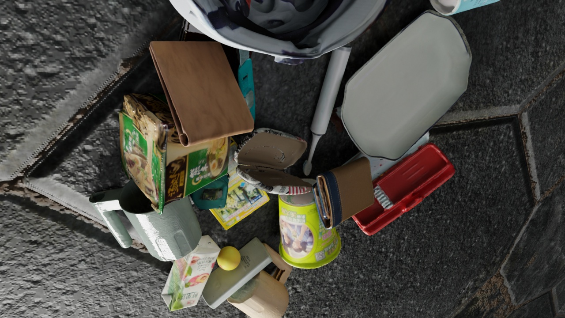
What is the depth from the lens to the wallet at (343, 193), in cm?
65.0
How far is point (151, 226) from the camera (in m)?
0.51
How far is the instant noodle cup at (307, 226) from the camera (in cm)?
69.2
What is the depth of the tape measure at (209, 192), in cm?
56.4
